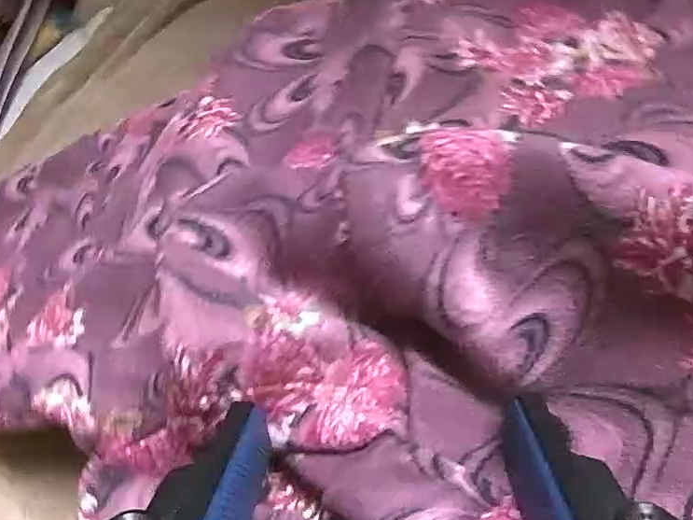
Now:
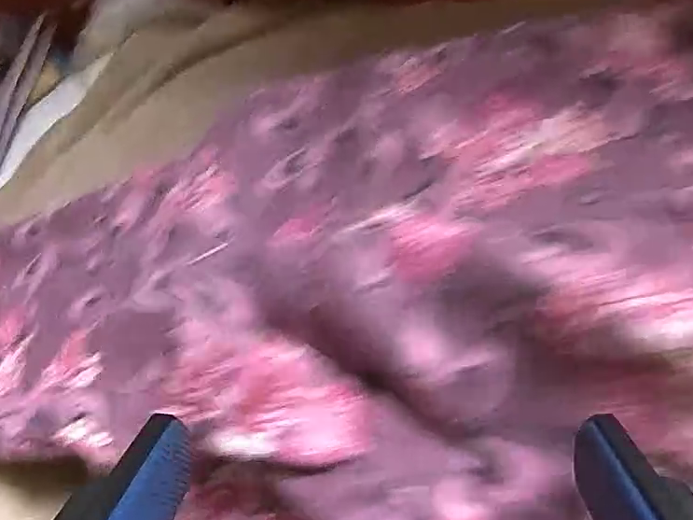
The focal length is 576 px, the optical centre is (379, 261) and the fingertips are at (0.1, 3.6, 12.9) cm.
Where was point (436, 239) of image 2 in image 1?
[478, 160]
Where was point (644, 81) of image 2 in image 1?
out of view
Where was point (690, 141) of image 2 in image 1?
out of view
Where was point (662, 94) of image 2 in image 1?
out of view
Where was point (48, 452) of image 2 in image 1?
[30, 420]
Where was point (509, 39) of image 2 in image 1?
out of view
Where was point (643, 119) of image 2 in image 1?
out of view
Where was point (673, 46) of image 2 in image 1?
out of view
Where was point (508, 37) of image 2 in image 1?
out of view
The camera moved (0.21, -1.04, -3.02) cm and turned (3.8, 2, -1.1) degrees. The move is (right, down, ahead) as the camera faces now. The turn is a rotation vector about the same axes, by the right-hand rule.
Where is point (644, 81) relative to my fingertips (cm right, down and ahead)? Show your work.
Match in image 1: out of view, so can't triangulate
Depth by eye ≈ 19.6 cm
Right of the camera ≈ 10.2 cm
Down from the camera ≈ -6.9 cm
Offset = (right, down, depth) − fingertips = (10.2, -6.9, 19.6) − (0.1, 3.6, 12.9) = (10.1, -10.5, 6.7) cm
Would the fingertips close on that exact spot? no
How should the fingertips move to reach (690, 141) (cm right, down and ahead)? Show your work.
Match in image 1: out of view, so can't triangulate
Depth by eye ≈ 17.2 cm
Right of the camera ≈ 10.6 cm
Down from the camera ≈ -4.1 cm
Offset = (right, down, depth) − fingertips = (10.6, -4.1, 17.2) − (0.1, 3.6, 12.9) = (10.5, -7.7, 4.3) cm
Would the fingertips close on that exact spot? no
